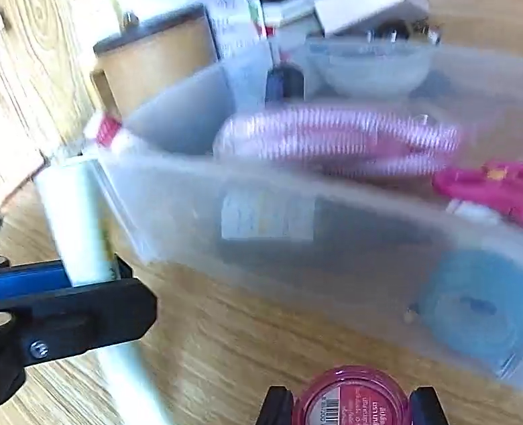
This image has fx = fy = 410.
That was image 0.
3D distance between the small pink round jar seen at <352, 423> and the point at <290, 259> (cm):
6.7
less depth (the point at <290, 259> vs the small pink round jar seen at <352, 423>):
small pink round jar seen at <352, 423>
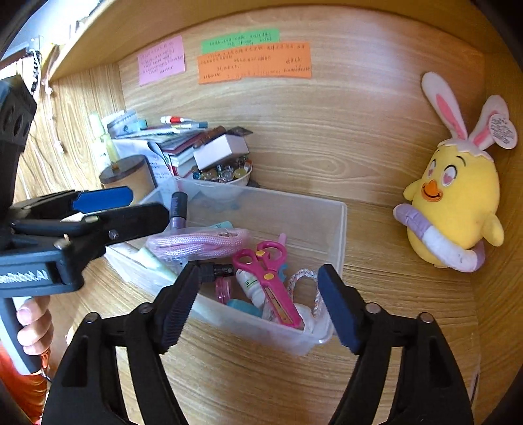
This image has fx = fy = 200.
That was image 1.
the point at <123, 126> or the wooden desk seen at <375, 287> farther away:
point at <123, 126>
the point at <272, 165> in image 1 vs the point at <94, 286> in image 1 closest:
point at <94, 286> in image 1
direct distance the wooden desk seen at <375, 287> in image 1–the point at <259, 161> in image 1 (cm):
29.2
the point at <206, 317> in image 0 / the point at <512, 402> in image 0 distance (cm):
13.9
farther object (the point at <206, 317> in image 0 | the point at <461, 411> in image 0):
point at <206, 317> in image 0
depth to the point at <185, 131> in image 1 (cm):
29.4
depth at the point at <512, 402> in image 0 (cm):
11.8
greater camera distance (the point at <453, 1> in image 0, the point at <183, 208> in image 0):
point at <453, 1> in image 0
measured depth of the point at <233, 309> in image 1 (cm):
13.0
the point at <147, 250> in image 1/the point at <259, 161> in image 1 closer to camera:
point at <147, 250> in image 1
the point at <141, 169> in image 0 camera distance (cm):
17.2
